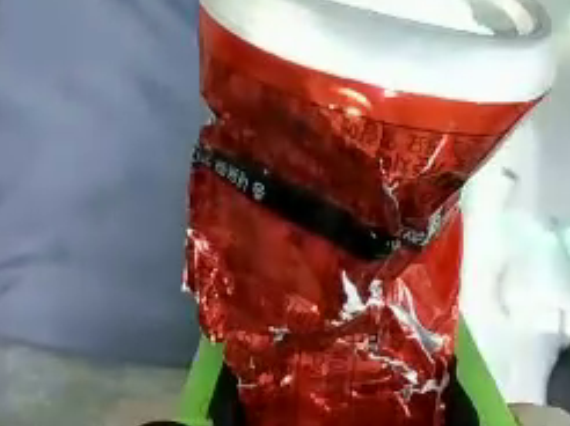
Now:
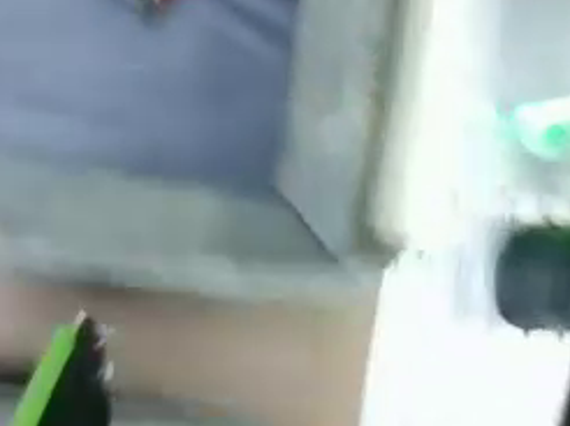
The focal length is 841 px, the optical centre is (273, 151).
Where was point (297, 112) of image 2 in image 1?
hidden
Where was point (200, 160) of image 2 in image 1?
hidden
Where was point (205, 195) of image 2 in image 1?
hidden
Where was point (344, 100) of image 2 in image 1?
hidden
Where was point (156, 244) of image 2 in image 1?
out of view
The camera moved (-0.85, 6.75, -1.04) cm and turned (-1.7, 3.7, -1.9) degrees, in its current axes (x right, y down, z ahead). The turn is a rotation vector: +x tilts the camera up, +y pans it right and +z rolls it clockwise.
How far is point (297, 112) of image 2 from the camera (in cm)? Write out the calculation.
In image 1: hidden, so can't triangulate
Depth: about 37.0 cm
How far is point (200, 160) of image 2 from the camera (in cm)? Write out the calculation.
In image 1: hidden, so can't triangulate
Depth: about 36.1 cm
